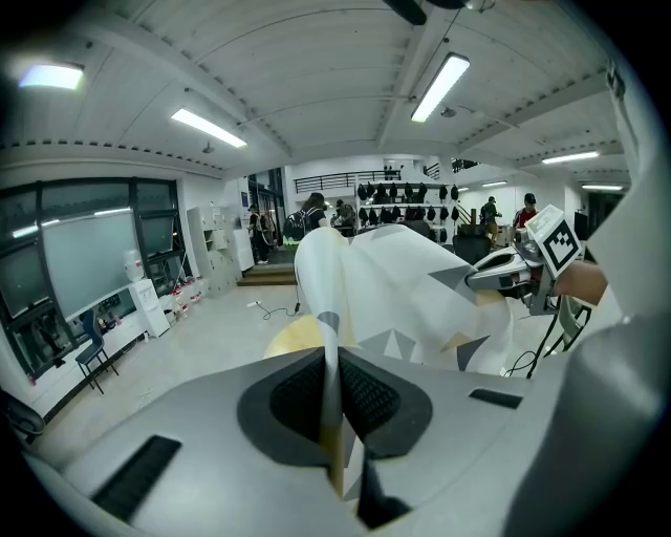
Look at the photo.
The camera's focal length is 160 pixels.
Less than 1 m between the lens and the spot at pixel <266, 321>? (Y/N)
N
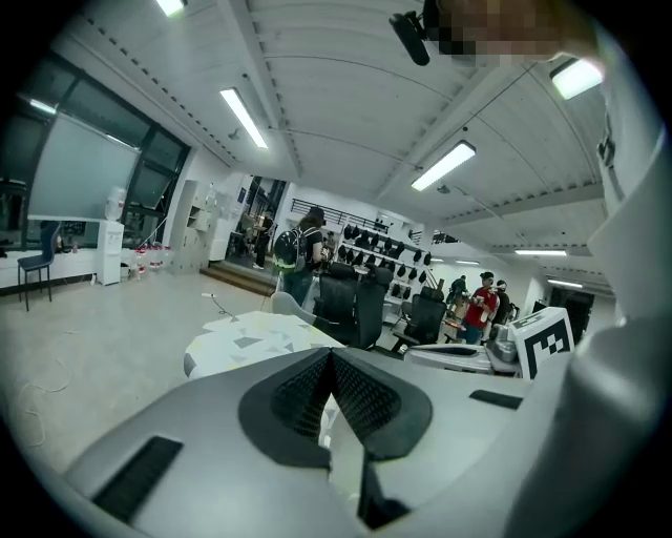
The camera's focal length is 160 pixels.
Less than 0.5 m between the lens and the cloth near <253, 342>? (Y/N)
N
